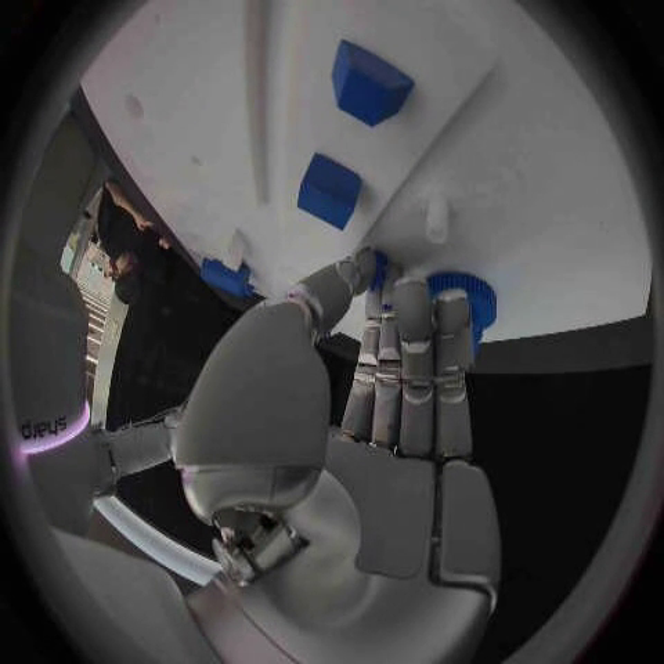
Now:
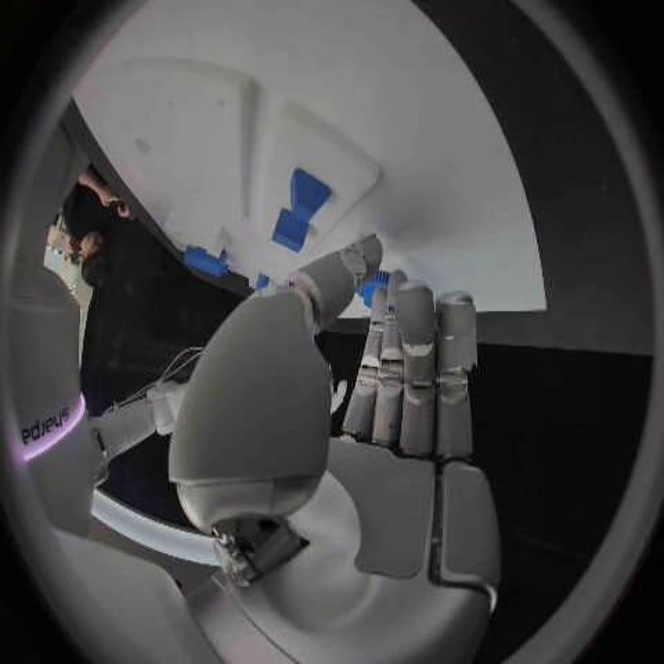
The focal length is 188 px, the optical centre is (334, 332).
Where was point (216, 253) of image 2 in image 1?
[234, 265]
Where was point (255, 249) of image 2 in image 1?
[280, 259]
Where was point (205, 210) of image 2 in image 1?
[214, 202]
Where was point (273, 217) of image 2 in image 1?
[300, 193]
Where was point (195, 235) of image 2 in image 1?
[209, 242]
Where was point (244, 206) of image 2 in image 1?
[259, 183]
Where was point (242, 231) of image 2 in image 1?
[262, 232]
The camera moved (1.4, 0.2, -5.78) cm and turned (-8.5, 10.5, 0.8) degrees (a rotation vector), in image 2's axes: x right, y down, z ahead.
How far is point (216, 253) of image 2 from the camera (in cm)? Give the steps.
In image 1: (234, 265)
Lens distortion: too large to triangulate
Estimated depth ≈ 19.9 cm
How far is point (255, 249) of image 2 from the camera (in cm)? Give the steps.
In image 1: (280, 259)
Lens distortion: too large to triangulate
Estimated depth ≈ 20.0 cm
